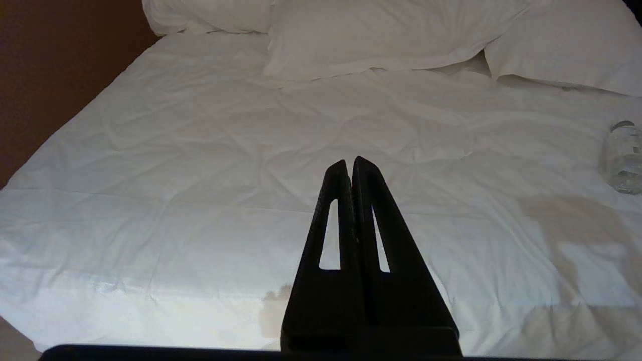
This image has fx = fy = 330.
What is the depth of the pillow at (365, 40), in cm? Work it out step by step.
True size ≈ 60.7 cm
Opposite edges: (270, 40), (491, 40)
Apparent size = 491 - 270 = 221 px
Depth = focal length · true size / apparent size = 330 · 60.7 / 221 = 90.6 cm
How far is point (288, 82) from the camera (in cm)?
89.1
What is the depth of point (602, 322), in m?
0.456
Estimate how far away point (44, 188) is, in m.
0.611
